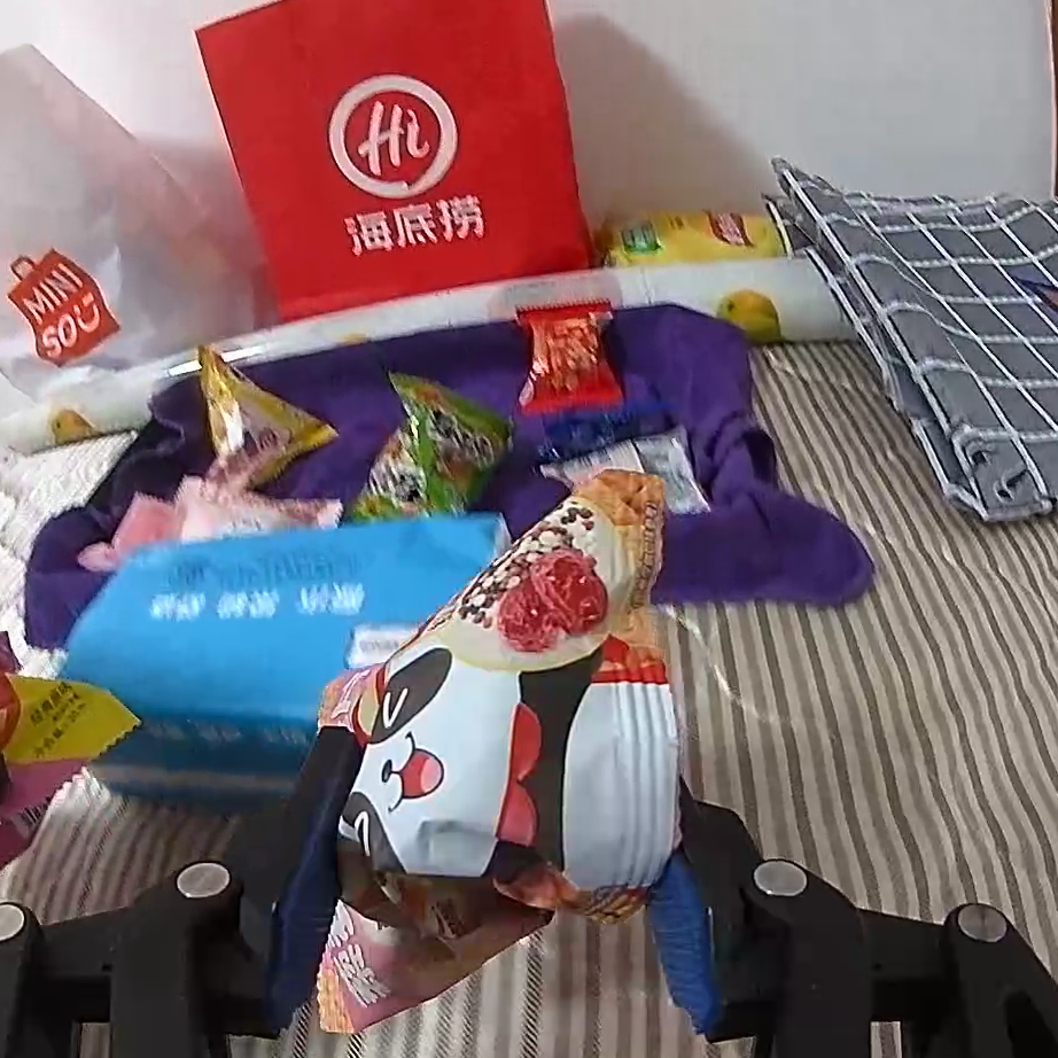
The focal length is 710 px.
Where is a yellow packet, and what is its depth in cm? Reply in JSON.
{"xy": [261, 434], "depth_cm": 36.8}
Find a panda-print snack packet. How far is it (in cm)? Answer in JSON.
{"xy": [515, 785], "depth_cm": 9.0}
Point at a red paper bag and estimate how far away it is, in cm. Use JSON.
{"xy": [395, 117], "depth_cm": 38.0}
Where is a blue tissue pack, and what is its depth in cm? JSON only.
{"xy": [223, 640], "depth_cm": 20.3}
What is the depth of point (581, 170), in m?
0.502
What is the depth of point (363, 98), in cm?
37.2
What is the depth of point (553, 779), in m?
0.090
